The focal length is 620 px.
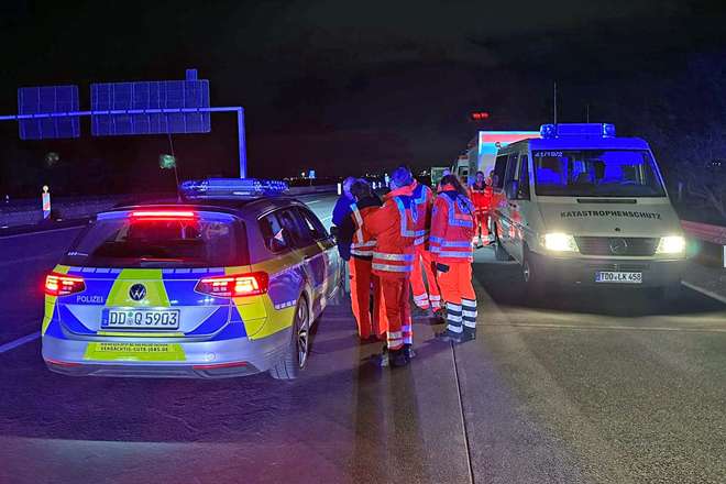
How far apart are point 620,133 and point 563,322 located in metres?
25.0

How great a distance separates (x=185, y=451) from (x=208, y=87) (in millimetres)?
24709

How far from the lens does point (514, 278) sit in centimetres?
1034

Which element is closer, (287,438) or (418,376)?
(287,438)

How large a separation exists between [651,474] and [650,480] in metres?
0.07

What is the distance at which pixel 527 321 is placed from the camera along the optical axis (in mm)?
7301

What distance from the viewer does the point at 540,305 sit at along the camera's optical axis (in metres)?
8.27

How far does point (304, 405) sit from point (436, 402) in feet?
3.25

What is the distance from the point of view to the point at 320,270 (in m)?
6.17

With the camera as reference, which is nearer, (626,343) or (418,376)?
(418,376)

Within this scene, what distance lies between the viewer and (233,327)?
4379 mm

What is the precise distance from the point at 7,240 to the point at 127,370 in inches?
483

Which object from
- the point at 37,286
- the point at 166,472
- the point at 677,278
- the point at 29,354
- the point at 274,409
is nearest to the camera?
the point at 166,472

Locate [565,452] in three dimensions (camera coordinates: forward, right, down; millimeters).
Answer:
(3830, 1247, 1294)

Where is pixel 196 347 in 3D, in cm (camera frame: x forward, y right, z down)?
(433, -116, 73)

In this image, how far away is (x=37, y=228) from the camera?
819 inches

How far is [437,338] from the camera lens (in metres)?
6.52

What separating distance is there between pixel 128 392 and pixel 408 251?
8.56ft

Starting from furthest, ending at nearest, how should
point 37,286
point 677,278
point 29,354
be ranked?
point 37,286 > point 677,278 > point 29,354

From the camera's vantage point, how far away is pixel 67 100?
89.0ft

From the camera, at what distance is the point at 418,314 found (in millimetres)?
7664

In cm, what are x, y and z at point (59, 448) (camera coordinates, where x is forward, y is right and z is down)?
(394, -191, 130)
